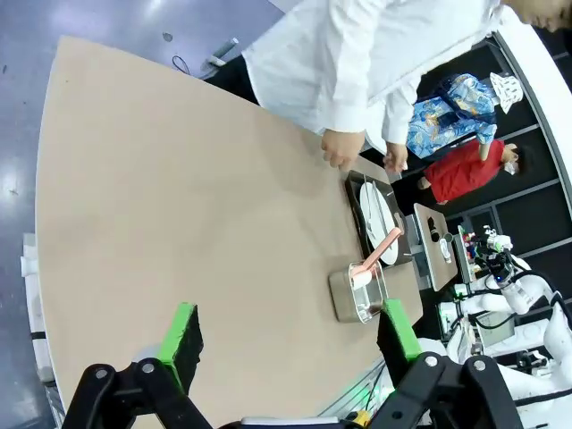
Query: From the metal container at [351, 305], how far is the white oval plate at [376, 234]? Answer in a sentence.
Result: The distance from the metal container at [351, 305] to the white oval plate at [376, 234] is 36.5 cm.
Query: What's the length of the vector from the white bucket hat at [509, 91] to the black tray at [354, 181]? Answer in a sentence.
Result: Between the white bucket hat at [509, 91] and the black tray at [354, 181], the distance is 141.3 cm.
